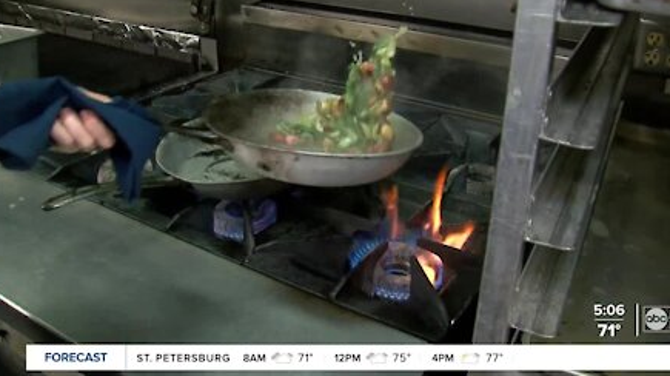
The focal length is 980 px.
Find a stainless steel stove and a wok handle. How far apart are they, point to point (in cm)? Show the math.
Stainless steel stove: pixel (333, 218), depth ≈ 173.4 cm
Wok handle: pixel (99, 191), depth ≈ 178.0 cm
Offset in the image plane ≈ 42.7 cm
Depth offset = 178.0 - 173.4 = 4.6 cm
Total distance = √(offset in the image plane² + depth offset²) = √(42.7² + 4.6²) = 42.9 cm
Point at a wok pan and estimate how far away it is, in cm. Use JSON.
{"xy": [190, 173], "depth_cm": 186.1}
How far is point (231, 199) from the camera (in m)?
1.752
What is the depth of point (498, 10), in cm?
211.6
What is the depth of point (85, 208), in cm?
180.8
